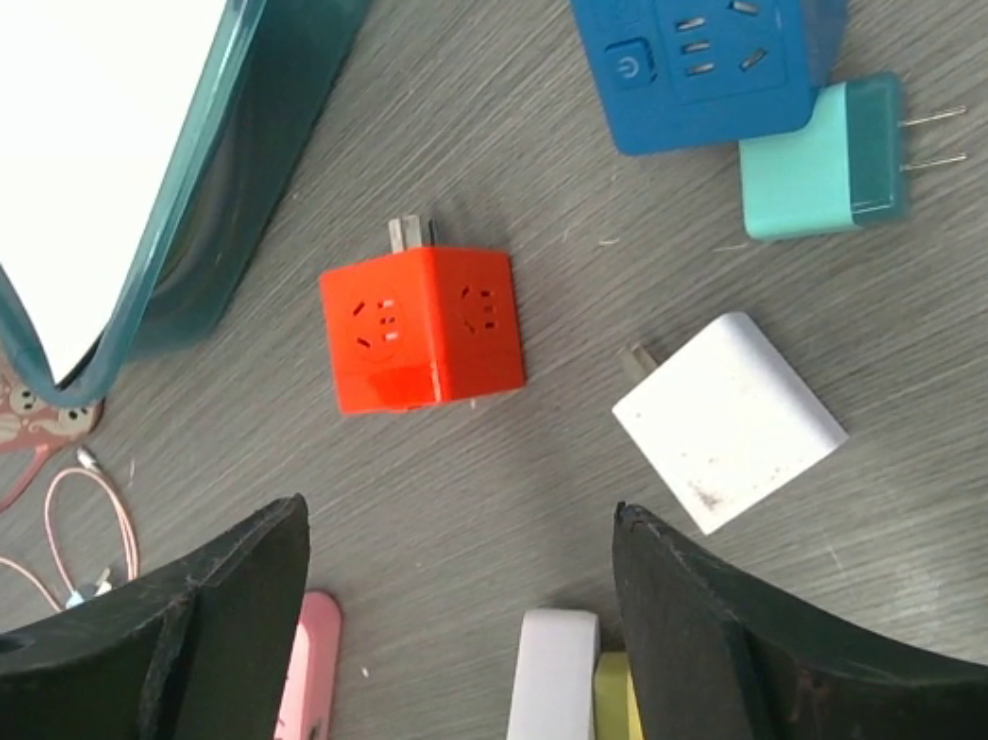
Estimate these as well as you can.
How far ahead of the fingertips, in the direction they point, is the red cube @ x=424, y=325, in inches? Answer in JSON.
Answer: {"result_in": 4.9}
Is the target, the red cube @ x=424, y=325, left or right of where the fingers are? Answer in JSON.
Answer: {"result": "left"}
